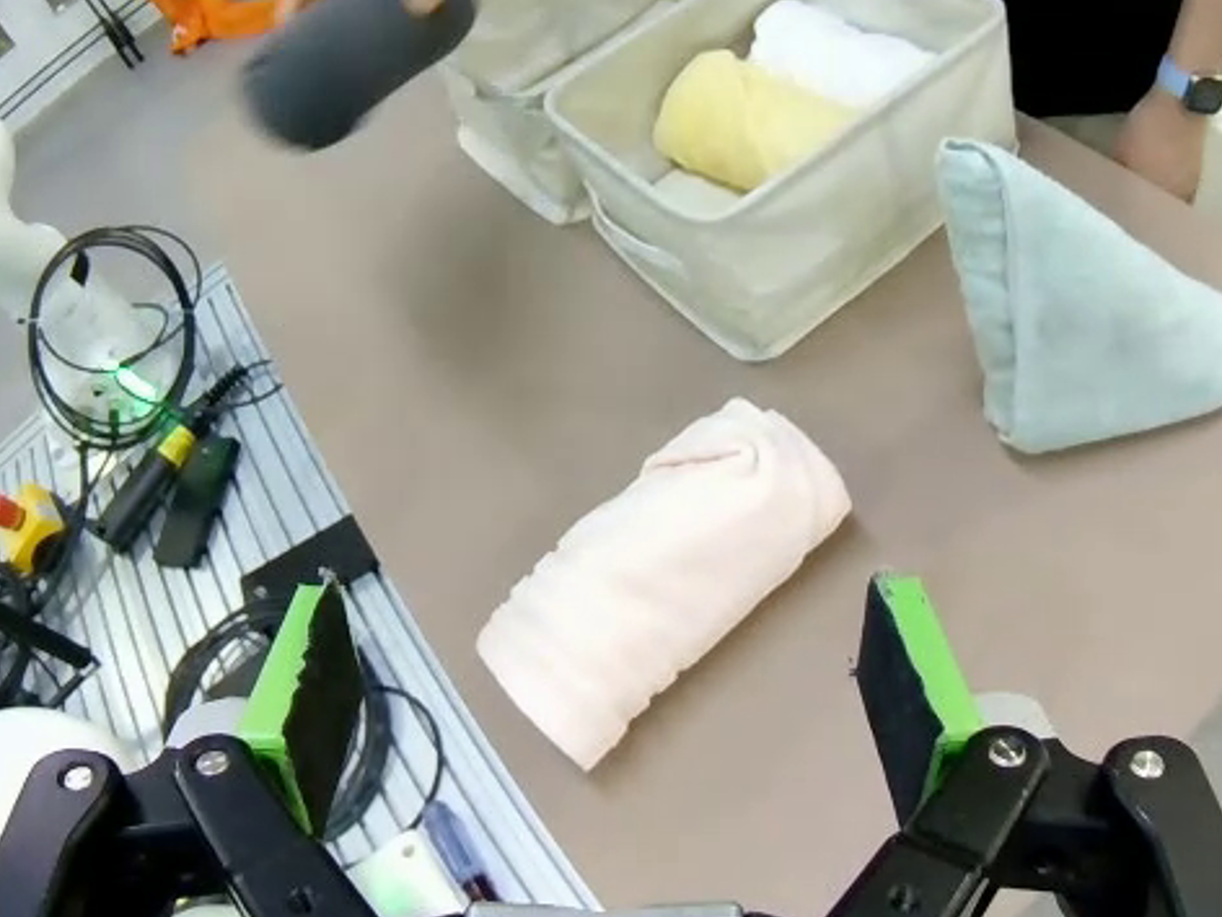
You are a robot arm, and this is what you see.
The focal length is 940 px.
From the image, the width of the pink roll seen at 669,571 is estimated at 9.9 centimetres.
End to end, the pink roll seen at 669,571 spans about 21.6 centimetres.
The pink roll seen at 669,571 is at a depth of 47.2 centimetres.
